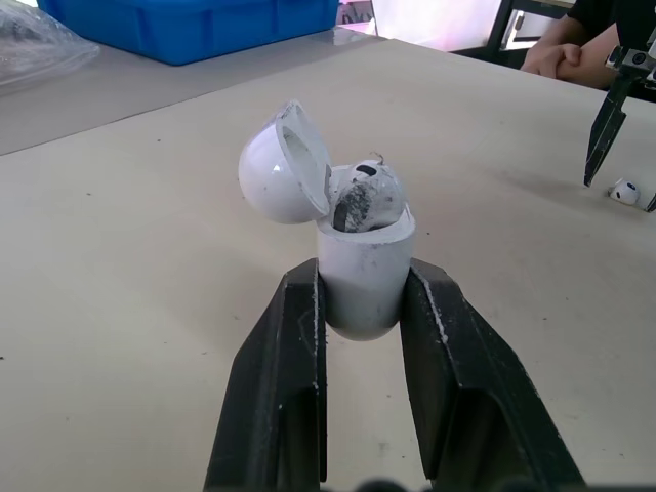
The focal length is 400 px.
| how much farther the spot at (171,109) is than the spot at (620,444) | 18.2 cm |
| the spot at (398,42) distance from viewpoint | 59.6 cm |
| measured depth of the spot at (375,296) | 8.1 cm |
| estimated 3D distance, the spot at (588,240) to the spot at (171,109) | 30.0 cm |
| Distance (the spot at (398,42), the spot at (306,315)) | 62.2 cm |
